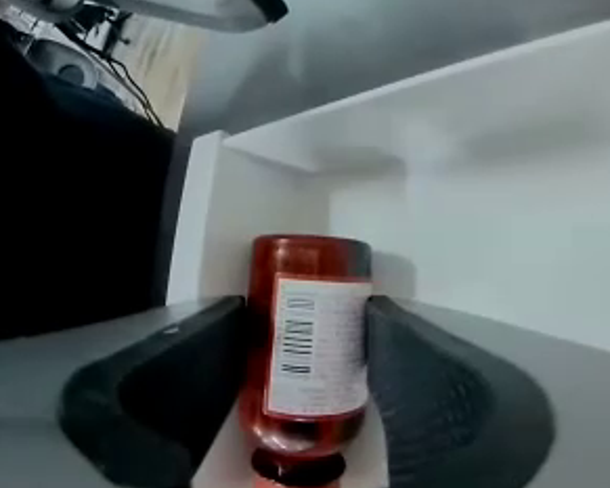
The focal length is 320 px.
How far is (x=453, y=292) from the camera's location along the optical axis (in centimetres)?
11.5

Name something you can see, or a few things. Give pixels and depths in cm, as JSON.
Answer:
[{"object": "small red bottle", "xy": [311, 323], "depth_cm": 10.8}, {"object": "white box", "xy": [567, 237], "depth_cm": 9.2}]

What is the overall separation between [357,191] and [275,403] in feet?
0.294

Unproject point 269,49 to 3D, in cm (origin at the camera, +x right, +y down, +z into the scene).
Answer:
(-2.8, -14.1, 20.0)

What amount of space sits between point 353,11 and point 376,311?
6.90 inches

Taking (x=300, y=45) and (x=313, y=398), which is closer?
(x=313, y=398)

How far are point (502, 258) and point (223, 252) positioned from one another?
0.338 feet

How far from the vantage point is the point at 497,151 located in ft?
0.345

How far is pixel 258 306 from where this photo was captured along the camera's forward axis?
0.118m

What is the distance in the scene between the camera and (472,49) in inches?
4.70

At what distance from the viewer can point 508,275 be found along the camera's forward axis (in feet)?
0.339

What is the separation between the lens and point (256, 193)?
0.133 m

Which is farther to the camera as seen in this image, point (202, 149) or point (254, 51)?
point (254, 51)

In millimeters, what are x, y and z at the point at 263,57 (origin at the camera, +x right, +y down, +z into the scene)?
(-32, -135, 202)

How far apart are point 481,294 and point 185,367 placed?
3.79 inches

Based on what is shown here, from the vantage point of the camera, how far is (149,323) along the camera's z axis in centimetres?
8.1

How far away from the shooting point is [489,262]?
0.108 metres

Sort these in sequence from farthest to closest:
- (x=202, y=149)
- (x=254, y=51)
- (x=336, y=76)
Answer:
(x=254, y=51) > (x=336, y=76) > (x=202, y=149)
